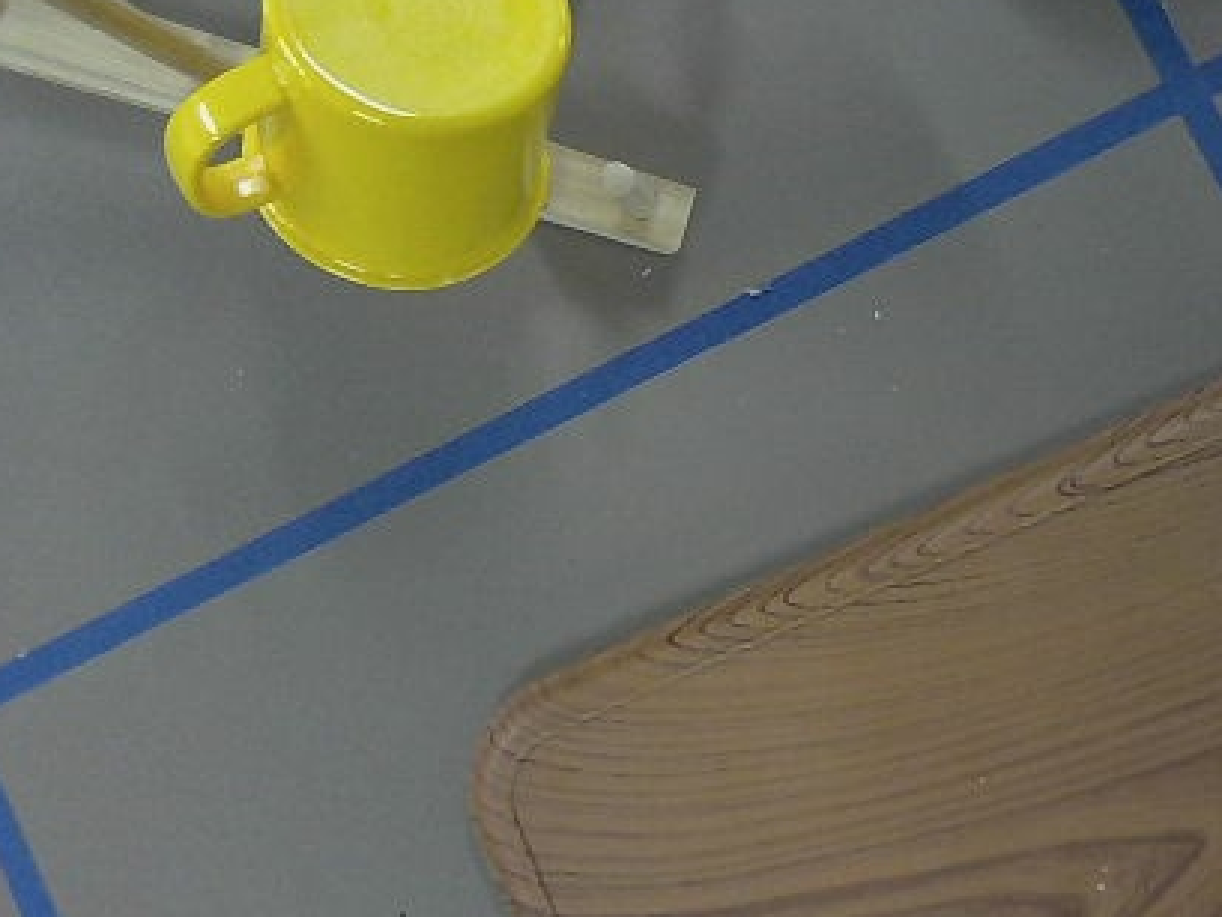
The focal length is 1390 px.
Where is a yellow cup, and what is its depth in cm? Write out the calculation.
Position in the image: (386, 117)
Edge pixels: (262, 21), (544, 152)
Apparent span = √((544 − 262)² + (152 − 21)²) = 311 px
True span ≈ 6.8 cm
Depth = focal length × true span ÷ apparent span = 1390 × 6.8 ÷ 311 = 30.4 cm
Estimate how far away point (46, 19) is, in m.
0.350
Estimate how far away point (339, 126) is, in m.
0.293
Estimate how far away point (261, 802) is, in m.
0.396
